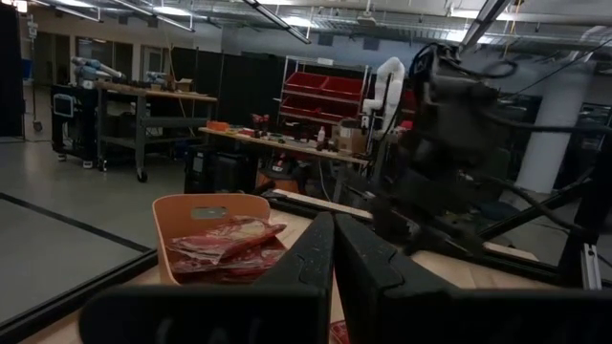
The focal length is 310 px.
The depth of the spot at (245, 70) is 4.54 m.
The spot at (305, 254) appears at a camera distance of 0.07 m.
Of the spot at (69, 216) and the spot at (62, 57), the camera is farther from the spot at (62, 57).
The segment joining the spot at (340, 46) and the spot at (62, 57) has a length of 4.32 m.
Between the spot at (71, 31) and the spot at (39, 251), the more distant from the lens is the spot at (71, 31).
